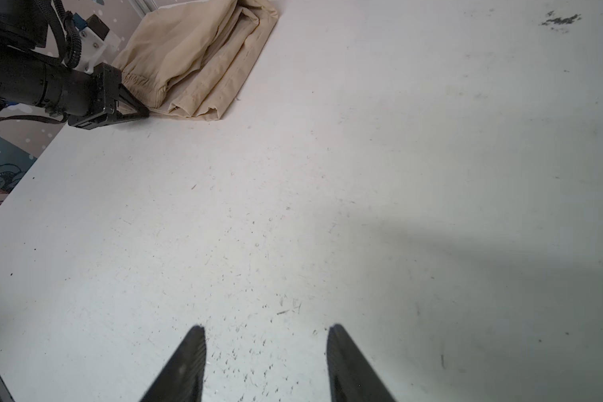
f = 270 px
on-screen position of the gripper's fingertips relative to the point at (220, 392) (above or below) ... above
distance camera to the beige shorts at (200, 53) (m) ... 0.44
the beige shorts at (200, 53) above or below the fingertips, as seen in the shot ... above
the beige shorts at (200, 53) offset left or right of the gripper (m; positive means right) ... -0.10
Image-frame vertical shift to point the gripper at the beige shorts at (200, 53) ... up
